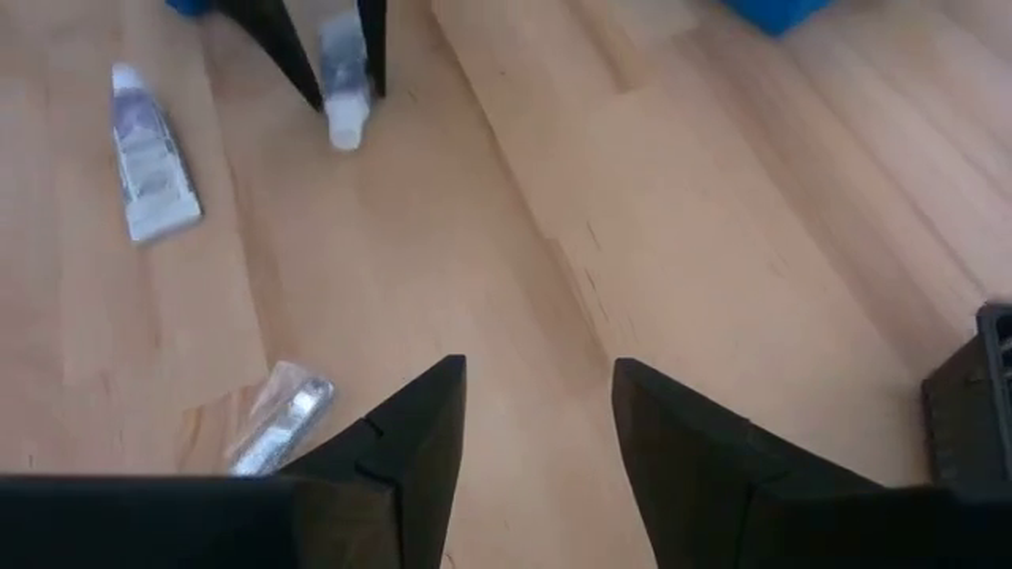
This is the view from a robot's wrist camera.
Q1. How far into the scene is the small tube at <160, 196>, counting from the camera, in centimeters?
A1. 25.9 cm

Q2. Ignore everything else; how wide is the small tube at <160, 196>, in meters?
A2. 0.030 m

